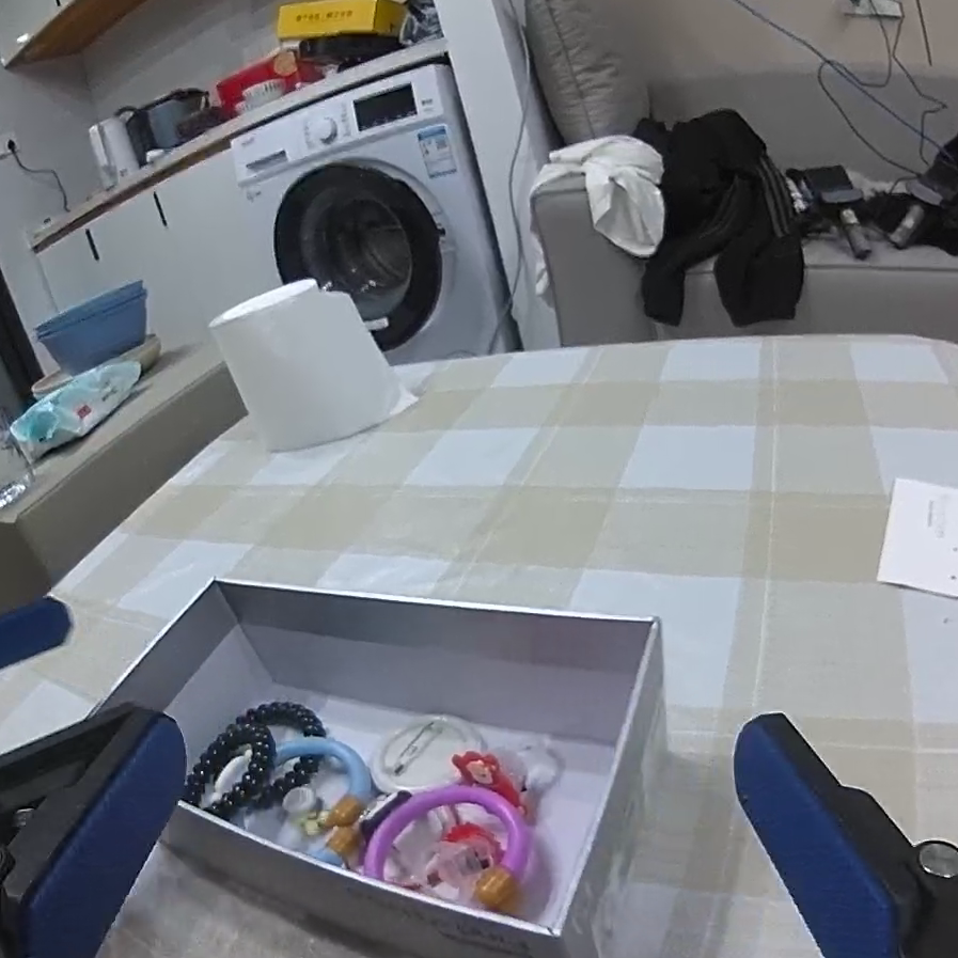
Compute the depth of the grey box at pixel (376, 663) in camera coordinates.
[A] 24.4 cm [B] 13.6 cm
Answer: A
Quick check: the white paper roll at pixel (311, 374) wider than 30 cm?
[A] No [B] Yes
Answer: A
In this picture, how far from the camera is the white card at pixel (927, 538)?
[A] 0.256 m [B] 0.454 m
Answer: A
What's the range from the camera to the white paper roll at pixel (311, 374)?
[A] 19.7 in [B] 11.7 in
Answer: A
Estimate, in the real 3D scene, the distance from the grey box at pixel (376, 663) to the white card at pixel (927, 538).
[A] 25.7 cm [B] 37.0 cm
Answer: A
